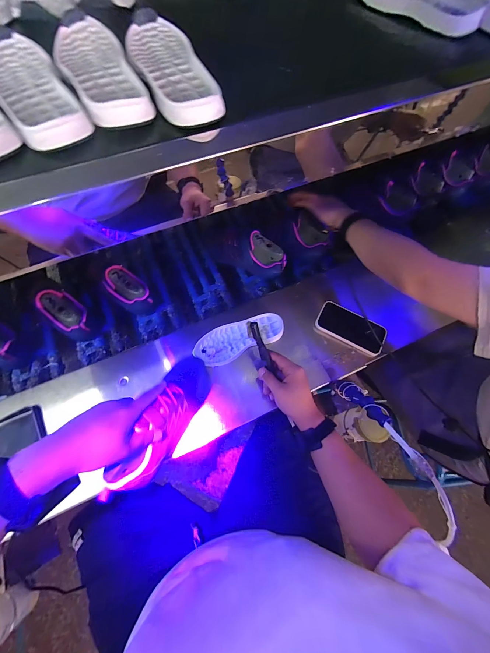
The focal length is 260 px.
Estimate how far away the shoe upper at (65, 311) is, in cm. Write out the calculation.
Opposite edges: (40, 291), (88, 331)
Real size ≈ 13.1 cm
Size in pixels = √((88 − 40)² + (331 − 291)²) = 62 px
Depth = focal length × real size / size in pixels = 260 × 13.1 / 62 = 54.9 cm
